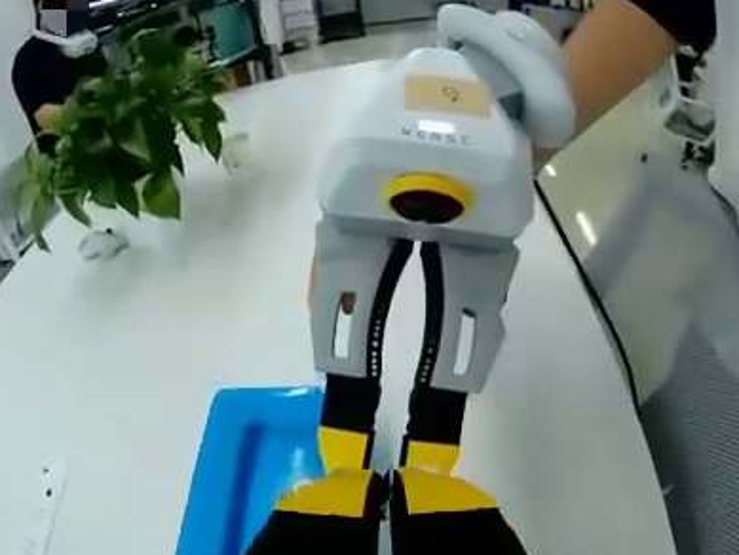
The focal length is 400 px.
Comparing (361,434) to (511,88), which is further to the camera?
(361,434)

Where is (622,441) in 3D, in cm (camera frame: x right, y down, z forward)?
(20.7, 13.4, 26.1)

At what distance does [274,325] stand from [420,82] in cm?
36.3

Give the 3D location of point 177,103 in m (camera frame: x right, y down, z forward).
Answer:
(-0.267, -0.242, 0.475)

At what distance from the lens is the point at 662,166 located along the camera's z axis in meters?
0.303

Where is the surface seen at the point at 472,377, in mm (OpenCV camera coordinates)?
(40, 39, 151)

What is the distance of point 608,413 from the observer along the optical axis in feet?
0.931

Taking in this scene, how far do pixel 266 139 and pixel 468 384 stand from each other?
902 millimetres

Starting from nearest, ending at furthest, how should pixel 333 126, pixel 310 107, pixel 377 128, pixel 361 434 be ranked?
pixel 377 128 → pixel 361 434 → pixel 333 126 → pixel 310 107

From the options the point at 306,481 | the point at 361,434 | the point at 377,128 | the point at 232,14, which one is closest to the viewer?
the point at 377,128

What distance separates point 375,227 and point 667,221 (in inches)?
12.93

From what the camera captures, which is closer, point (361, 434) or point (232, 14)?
point (361, 434)

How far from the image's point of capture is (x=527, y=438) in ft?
0.942

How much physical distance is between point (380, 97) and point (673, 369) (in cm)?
35.8

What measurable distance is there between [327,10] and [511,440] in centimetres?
677.7

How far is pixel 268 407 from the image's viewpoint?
31.4 centimetres

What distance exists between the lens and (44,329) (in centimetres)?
50.4

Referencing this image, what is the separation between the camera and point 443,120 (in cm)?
10.3

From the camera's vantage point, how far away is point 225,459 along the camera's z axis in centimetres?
29.2

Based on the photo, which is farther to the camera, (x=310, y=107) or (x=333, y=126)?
(x=310, y=107)

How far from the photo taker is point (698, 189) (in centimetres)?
26.9

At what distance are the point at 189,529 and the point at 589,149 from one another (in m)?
2.824

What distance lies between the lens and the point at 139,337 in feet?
1.490
